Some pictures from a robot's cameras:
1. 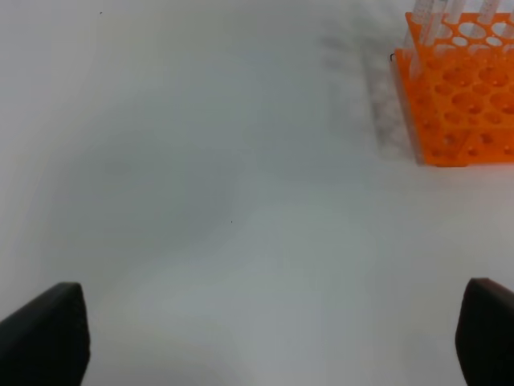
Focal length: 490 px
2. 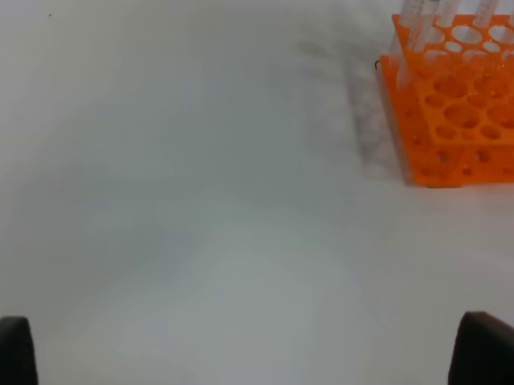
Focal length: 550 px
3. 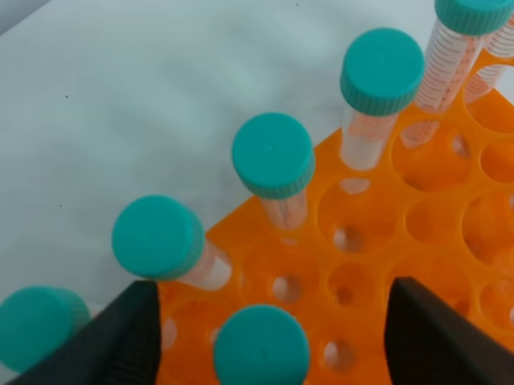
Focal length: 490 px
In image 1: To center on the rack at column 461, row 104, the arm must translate right.
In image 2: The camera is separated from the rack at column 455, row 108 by 405 millimetres.
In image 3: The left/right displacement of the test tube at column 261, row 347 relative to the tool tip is 4 millimetres left.
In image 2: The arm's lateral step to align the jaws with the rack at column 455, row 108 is 164 millimetres right.
